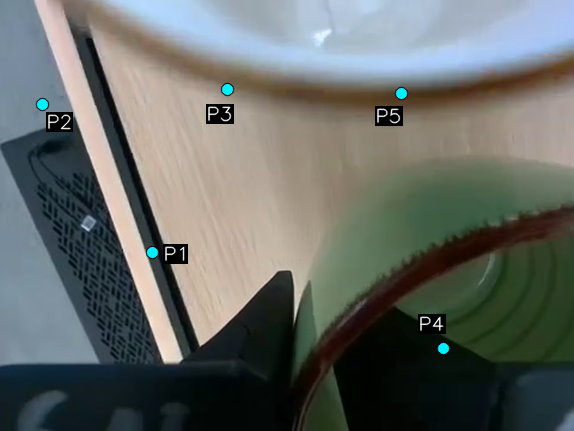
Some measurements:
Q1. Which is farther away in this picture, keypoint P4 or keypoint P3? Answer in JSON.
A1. {"result": "keypoint P3"}

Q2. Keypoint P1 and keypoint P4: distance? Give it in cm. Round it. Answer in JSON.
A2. {"result_cm": 18}

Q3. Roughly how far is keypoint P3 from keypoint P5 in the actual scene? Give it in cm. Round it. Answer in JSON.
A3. {"result_cm": 7}

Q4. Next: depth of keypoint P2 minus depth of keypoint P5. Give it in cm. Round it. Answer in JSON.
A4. {"result_cm": 94}

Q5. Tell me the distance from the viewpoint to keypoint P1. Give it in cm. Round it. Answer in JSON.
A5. {"result_cm": 21}

